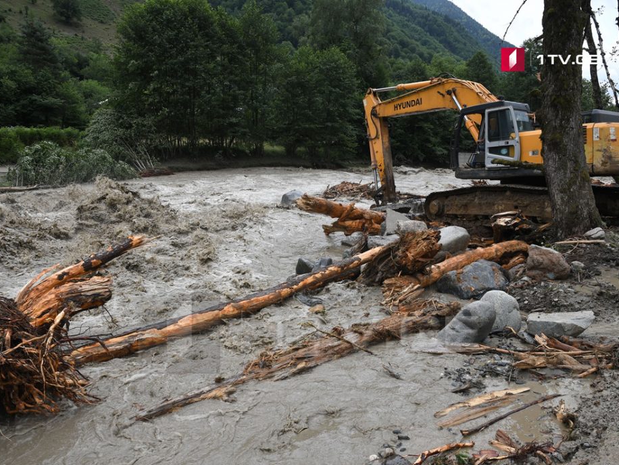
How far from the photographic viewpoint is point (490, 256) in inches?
306

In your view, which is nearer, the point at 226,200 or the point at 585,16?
the point at 585,16

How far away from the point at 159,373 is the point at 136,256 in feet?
13.8

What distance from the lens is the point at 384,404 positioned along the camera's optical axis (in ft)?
12.6

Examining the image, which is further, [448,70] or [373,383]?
[448,70]

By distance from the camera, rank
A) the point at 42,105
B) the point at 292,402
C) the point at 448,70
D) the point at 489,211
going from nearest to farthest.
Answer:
the point at 292,402
the point at 489,211
the point at 42,105
the point at 448,70

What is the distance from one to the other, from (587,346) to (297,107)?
88.5 ft

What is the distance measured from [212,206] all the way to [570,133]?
892 centimetres

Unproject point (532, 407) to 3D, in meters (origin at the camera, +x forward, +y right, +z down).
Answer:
(3.62, 1.61, 1.26)

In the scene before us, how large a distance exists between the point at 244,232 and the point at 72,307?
6.34 metres

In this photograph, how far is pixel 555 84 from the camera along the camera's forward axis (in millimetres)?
8449

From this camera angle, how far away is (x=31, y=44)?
43526 millimetres

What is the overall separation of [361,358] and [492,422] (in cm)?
153

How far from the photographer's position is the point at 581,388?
3.87 meters

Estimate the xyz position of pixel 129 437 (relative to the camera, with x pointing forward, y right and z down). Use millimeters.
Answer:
(3573, -1283, 1458)

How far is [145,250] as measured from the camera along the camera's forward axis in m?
8.91

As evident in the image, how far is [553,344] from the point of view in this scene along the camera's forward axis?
4627mm

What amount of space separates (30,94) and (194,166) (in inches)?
685

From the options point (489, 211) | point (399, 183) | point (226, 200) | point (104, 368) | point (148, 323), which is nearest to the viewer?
point (104, 368)

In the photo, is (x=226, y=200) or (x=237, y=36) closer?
(x=226, y=200)

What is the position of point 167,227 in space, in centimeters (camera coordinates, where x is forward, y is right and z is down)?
(1056, -298, -11)

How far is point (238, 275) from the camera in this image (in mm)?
8005

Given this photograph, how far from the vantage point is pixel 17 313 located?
12.8ft
